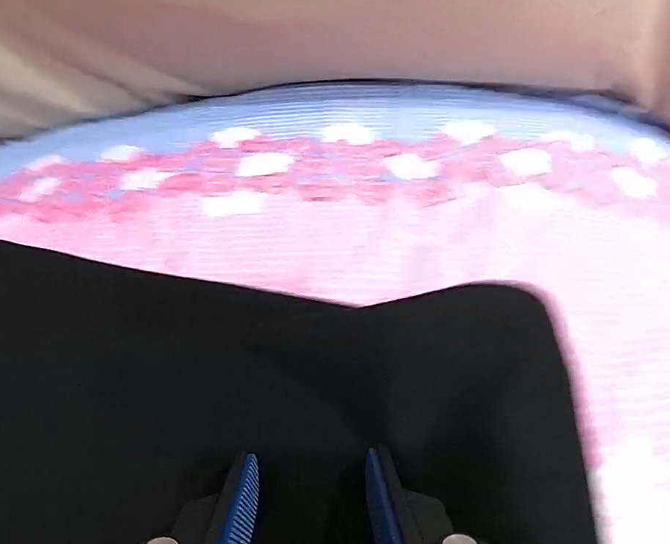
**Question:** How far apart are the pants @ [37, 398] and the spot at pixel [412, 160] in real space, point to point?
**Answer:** Close to 0.294 meters.

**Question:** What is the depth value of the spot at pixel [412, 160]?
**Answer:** Its depth is about 0.339 meters.

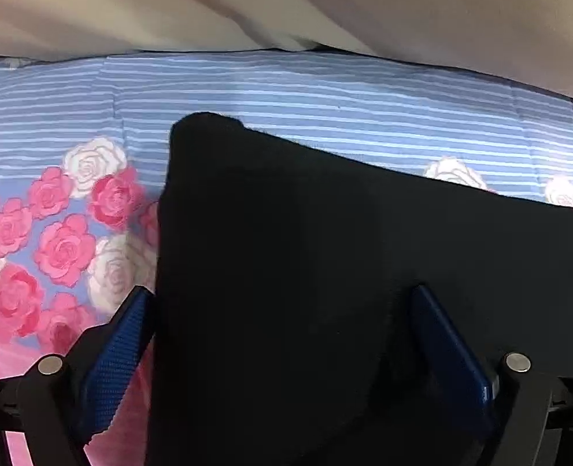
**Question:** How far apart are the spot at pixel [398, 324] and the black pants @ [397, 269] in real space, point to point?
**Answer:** Close to 0.020 meters.

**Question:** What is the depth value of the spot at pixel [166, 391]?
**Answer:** Its depth is about 0.109 meters.

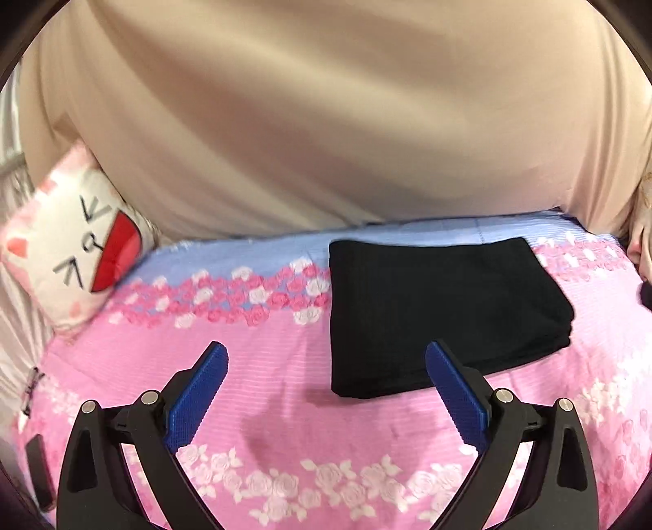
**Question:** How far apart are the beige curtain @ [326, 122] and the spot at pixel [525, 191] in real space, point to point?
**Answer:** Close to 0.373 meters.

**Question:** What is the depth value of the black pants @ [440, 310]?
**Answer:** Its depth is about 0.257 meters.

